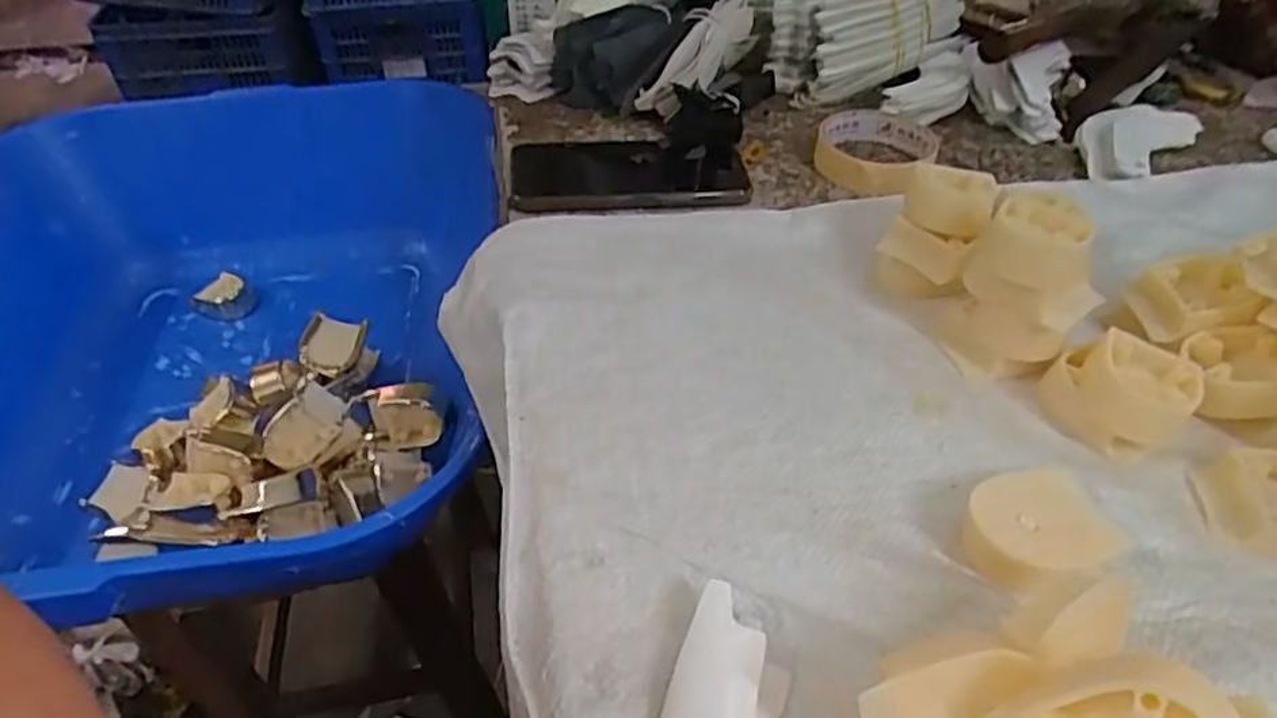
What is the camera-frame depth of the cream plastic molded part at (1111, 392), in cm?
39.4
